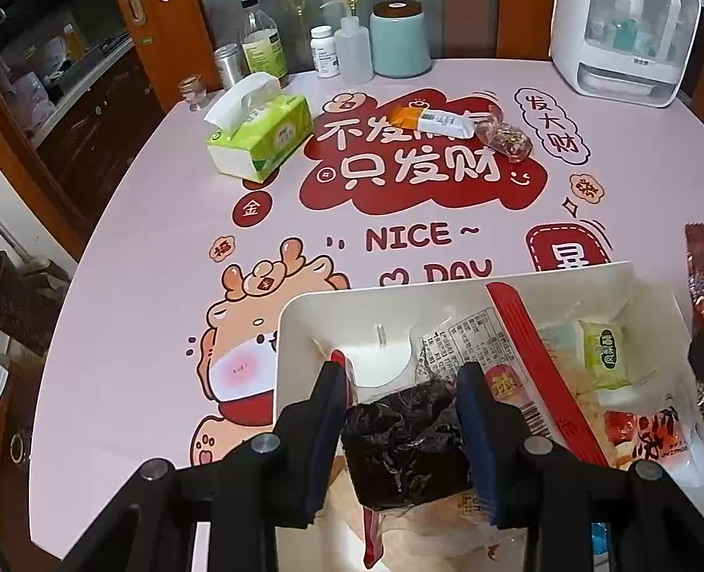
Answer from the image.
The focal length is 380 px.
Prompt: Find the depth of pixel (464,212). Answer in m. Leave out the unit.
Response: 0.417

Prompt: So which is further, pixel (206,510) or pixel (596,191)?
Response: pixel (596,191)

Prompt: Need the closer of pixel (112,475) and pixel (575,187) to the camera.
Response: pixel (112,475)

Prompt: How far away from the viewer does pixel (477,2) sit? Answer in m. Leave out the unit.
Response: 0.578

